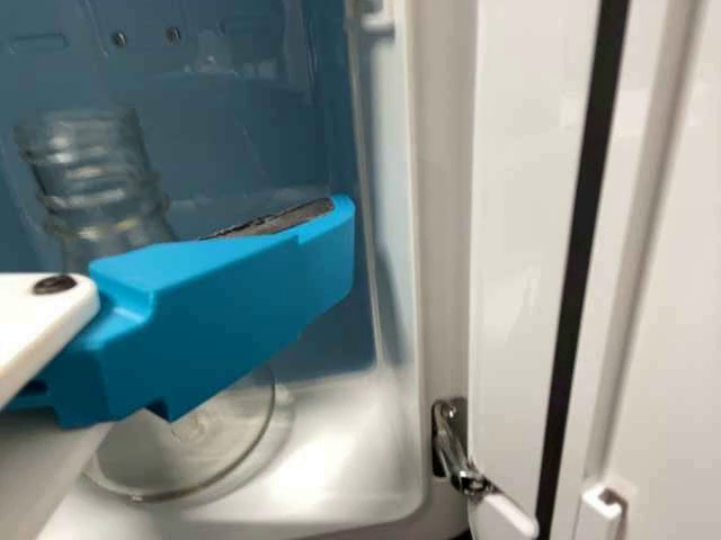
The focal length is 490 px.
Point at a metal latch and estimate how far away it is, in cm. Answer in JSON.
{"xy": [448, 411], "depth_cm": 15.9}
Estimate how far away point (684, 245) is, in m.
0.085
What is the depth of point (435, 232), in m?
0.132
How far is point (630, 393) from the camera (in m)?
0.104
